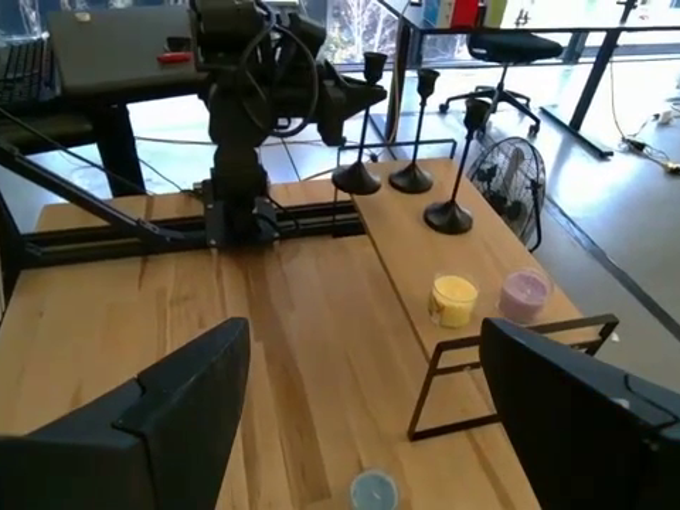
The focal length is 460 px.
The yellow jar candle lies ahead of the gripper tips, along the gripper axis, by 0.34 m.
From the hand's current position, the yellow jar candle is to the right.
